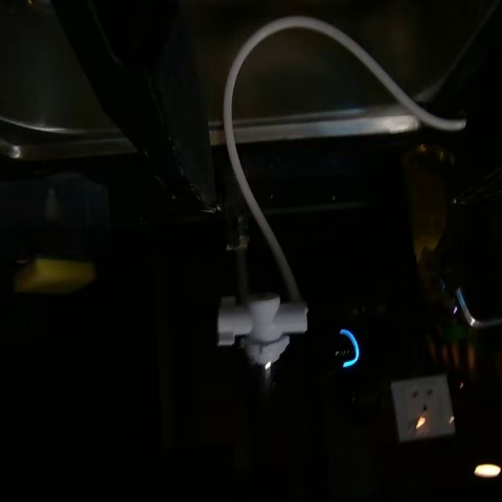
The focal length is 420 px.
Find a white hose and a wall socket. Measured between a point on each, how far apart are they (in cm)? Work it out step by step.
White hose: pixel (286, 23), depth: about 49.0 cm
Wall socket: pixel (423, 407), depth: about 58.9 cm
Offset in the image plane: about 52.8 cm
Depth offset = 58.9 - 49.0 = 9.9 cm
Straight-line distance = sqrt(offset in the image plane^2 + depth offset^2) = sqrt(52.8^2 + 9.9^2) = 53.7 cm
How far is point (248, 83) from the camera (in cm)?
51.6
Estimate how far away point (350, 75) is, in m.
0.515
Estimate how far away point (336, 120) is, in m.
0.523
